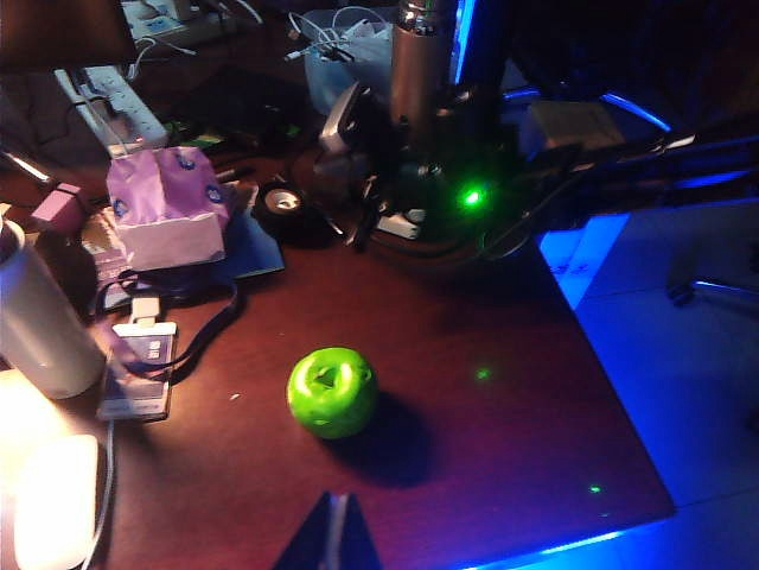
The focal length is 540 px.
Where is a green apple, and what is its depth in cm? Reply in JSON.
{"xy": [333, 382], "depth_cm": 47.1}
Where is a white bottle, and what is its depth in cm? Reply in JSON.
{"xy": [45, 341], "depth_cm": 45.5}
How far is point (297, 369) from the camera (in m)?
0.481
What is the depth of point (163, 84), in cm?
82.9
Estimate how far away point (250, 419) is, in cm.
51.5
